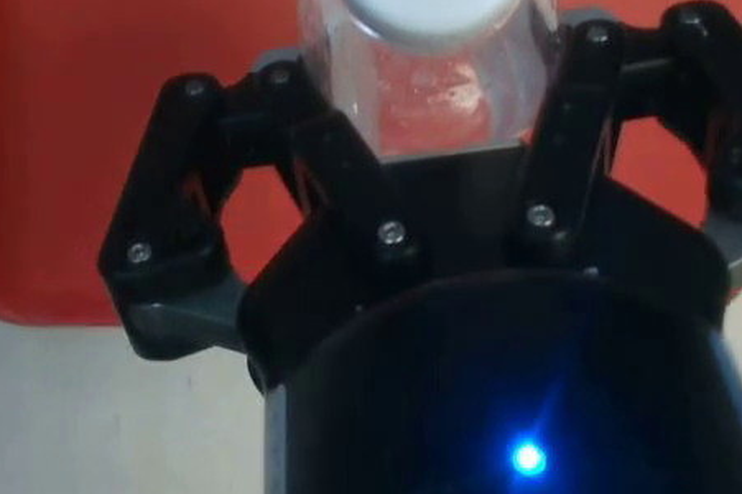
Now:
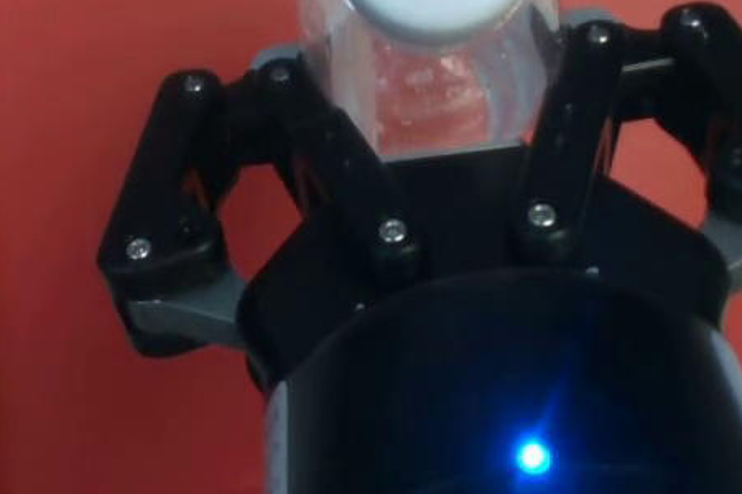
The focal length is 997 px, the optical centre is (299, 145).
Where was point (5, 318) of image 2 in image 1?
[32, 117]
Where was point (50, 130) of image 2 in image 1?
out of view
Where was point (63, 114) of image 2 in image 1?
out of view
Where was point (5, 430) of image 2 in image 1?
[21, 219]
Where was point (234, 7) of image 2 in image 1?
out of view
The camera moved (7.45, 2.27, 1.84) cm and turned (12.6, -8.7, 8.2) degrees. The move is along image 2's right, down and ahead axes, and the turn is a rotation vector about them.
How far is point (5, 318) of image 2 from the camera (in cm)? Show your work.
Same point in image 1: (32, 117)
Lens distortion: small
Corrected for the turn = (32, 117) rotated by (-12.6, 8.7, -8.2) degrees = (200, 364)
Disparity in x = 200 − 5 = 195 px
Pixels from centre = 200 − 299 = -99 px
Depth = (focal length × move right − pixels from centre × move ahead) / disparity = (997 × 7.45 − (-99) × 1.84) / 195 = (7427.65 − (-182.16)) / 195 = 7609.81 / 195 = 39.0 cm
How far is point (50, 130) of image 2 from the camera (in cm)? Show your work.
Same point in image 1: out of view, so can't triangulate
Depth by eye ≈ 39.1 cm
